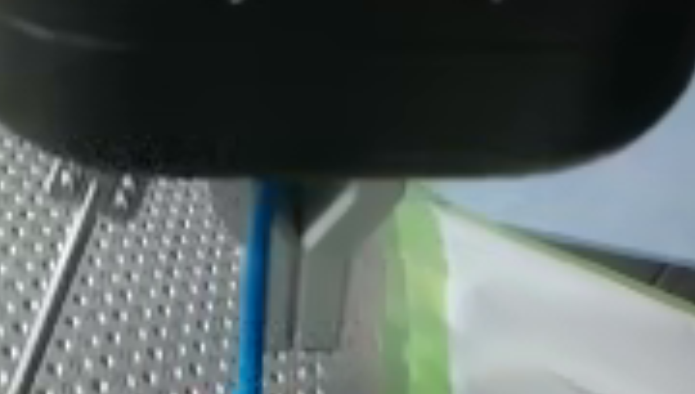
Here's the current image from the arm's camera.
If I drew a straight line from pixel 411,365 to pixel 148,245, how long would it be?
(a) 15.2 cm (b) 28.0 cm (c) 8.2 cm
-> (a)
Depth reading at pixel 619,198?
(a) 141.3 cm (b) 96.3 cm
-> (b)
Checking: how far is pixel 94,314 from my camera right now?
(a) 145.5 cm (b) 52.6 cm (c) 87.5 cm (d) 31.6 cm
-> (b)
Say the depth of pixel 148,245.
(a) 38.2 cm (b) 60.7 cm
-> (b)
depth from camera for pixel 411,365
(a) 102.4 cm (b) 62.1 cm
-> (b)
How much distance separates the camera from pixel 546,303?
(a) 142.4 cm (b) 78.4 cm (c) 43.2 cm (d) 258.6 cm
-> (b)
